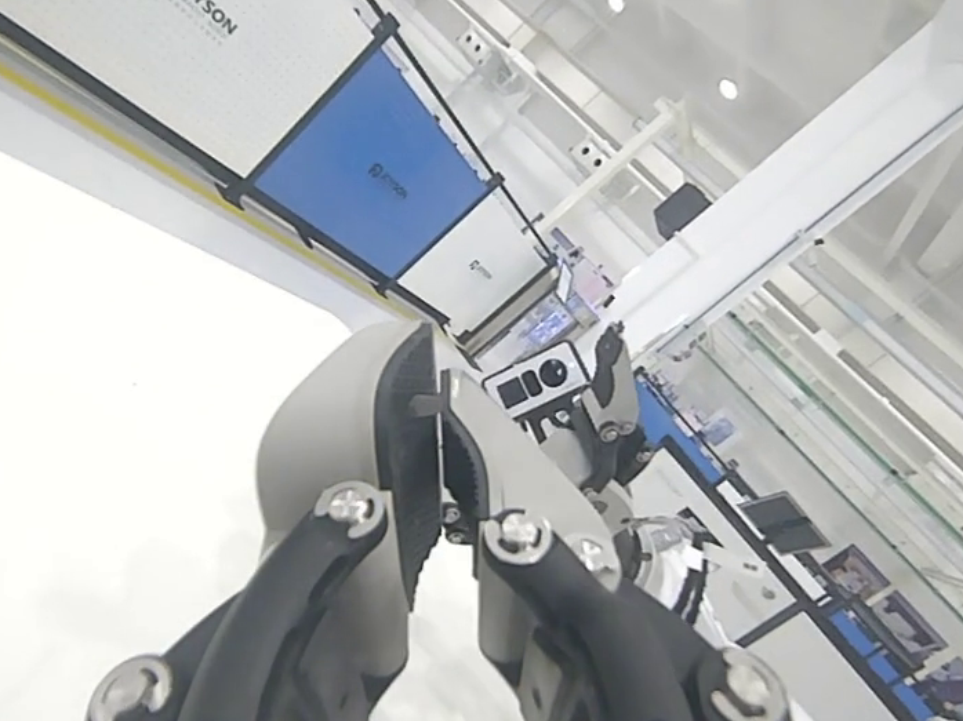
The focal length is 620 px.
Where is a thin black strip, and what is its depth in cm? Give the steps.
Location: (386, 24)
Endpoints: (257, 178), (393, 18)
Span in pixels = sqrt((393 - 257)**2 + (178 - 18)**2) = 210 px
True span ~ 81.8 cm
Distance from the camera = focal length * true span / span in pixels = 620 * 81.8 / 210 = 241.5 cm
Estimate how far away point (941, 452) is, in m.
4.60
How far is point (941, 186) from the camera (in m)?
3.99
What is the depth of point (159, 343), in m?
0.44
